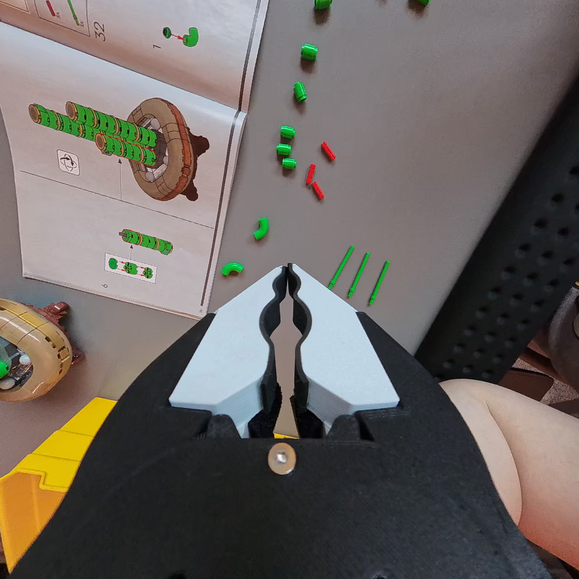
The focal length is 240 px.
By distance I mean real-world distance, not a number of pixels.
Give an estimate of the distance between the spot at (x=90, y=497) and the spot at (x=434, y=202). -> 27.2 cm.
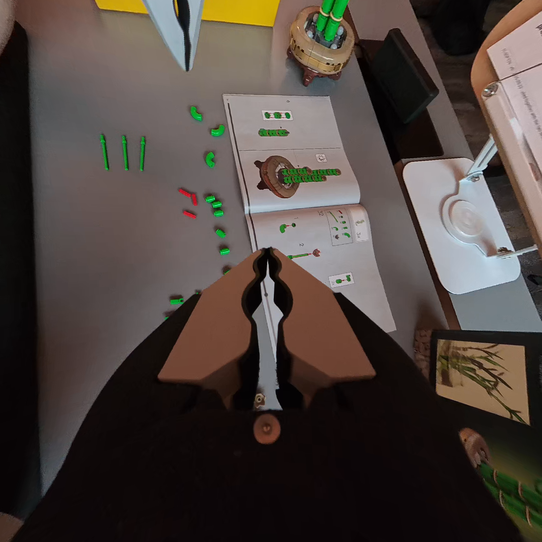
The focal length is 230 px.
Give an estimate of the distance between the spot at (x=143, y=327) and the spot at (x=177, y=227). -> 12.4 cm.
